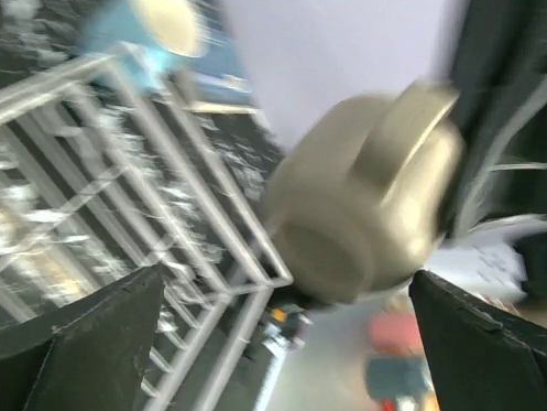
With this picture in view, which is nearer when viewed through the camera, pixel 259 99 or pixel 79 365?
pixel 79 365

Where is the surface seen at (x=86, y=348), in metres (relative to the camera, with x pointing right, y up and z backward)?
(-0.040, -0.031, -0.093)

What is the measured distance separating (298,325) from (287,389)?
3.64 inches

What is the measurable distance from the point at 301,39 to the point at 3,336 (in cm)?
69.0

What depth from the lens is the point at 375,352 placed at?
0.836m

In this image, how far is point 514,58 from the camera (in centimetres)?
16.9

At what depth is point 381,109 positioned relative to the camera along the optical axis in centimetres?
14.6

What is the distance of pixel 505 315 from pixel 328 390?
63.5 cm

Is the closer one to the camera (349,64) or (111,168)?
(111,168)

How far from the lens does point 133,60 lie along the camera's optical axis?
0.383 meters

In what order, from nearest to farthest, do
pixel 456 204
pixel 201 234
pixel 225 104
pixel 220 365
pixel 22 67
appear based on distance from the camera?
pixel 456 204
pixel 22 67
pixel 220 365
pixel 201 234
pixel 225 104

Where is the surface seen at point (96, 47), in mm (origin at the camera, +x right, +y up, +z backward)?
(-174, 154, -432)

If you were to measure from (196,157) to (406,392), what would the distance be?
0.525m

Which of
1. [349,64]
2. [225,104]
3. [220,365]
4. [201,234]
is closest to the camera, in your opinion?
[220,365]

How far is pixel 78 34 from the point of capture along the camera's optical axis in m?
0.473

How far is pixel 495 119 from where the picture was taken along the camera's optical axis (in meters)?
0.152

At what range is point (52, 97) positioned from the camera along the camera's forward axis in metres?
0.424

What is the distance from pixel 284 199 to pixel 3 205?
1.043 feet

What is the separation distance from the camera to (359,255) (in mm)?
132

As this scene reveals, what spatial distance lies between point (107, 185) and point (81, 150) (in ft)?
0.137

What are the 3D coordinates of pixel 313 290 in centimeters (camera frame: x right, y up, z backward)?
(1.4, -3.0, -15.0)

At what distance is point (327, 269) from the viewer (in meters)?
0.142

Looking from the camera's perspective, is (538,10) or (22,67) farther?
(22,67)
